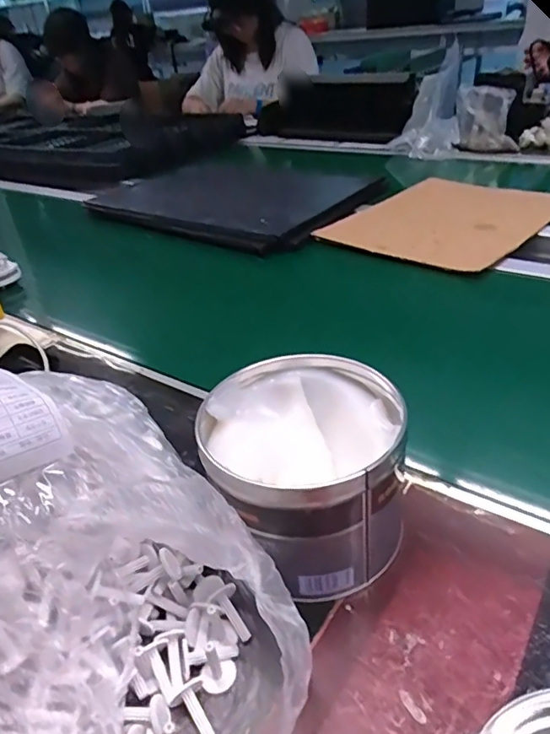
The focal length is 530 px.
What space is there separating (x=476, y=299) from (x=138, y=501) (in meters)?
0.59

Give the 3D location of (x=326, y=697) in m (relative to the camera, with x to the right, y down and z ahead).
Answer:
(0.027, 0.177, 0.286)

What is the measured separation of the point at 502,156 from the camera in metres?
1.22

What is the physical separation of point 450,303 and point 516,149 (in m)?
0.68

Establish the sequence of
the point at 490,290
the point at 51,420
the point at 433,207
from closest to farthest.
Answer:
the point at 51,420
the point at 490,290
the point at 433,207

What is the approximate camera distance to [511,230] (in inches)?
32.64

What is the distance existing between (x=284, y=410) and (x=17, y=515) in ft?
0.59

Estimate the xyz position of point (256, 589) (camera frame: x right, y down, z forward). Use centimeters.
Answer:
(-1.0, 11.4, 27.2)

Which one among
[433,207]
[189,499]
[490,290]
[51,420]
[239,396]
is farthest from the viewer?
[433,207]

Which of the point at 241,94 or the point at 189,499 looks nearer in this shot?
the point at 189,499

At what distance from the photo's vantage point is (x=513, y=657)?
0.961 ft

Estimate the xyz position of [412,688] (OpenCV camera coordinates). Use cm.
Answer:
(7.3, 17.2, 28.5)

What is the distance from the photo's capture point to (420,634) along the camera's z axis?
1.013 feet

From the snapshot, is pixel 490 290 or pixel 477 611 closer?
pixel 477 611

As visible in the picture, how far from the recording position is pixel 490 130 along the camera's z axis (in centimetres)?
121.1

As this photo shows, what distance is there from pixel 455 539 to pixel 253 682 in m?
0.16

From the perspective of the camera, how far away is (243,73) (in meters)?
1.91

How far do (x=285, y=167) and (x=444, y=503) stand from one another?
4.743 ft

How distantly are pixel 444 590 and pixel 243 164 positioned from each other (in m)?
1.37

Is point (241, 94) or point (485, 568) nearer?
point (485, 568)

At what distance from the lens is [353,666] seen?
298 millimetres

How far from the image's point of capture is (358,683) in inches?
11.39

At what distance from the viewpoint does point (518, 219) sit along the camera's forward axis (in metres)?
0.85
